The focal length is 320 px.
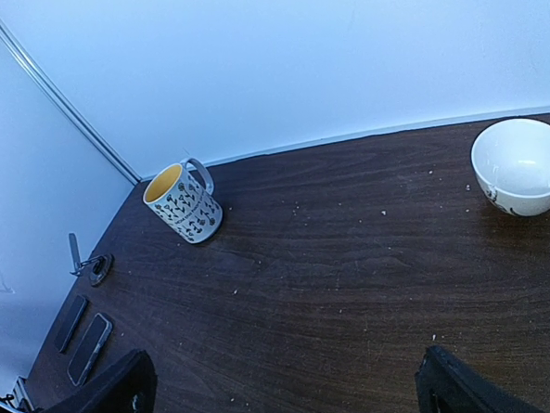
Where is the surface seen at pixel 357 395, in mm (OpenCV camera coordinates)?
(77, 179, 253)

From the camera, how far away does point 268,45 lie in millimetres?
460

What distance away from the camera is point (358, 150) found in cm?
48.4

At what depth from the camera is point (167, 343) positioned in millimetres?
420

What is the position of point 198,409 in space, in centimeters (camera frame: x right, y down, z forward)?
(-9.5, 24.8, 32.2)

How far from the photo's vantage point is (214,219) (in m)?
0.527

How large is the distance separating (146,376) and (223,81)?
54.7 cm

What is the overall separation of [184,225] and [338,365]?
12.95 inches

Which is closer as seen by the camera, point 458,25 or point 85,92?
point 458,25

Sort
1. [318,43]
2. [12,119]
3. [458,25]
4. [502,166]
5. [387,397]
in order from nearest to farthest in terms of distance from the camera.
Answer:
[387,397], [502,166], [458,25], [318,43], [12,119]

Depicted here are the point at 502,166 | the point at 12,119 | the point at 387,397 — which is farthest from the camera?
the point at 12,119

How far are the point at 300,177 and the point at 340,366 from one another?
312 mm

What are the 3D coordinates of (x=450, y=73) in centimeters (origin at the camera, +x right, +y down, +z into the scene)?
(25.3, -19.2, 37.9)

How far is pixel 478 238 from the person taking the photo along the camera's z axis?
11.35 inches

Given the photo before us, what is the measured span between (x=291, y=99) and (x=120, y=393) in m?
0.521

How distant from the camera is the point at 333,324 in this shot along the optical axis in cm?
31.9

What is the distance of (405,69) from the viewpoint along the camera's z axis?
40.4 centimetres

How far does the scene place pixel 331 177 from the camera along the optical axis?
18.69 inches

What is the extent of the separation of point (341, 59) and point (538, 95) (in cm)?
31.2

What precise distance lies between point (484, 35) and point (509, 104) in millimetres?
117

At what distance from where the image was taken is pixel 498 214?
0.290 m

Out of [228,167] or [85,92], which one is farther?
[85,92]

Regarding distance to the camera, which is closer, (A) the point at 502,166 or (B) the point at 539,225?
(B) the point at 539,225
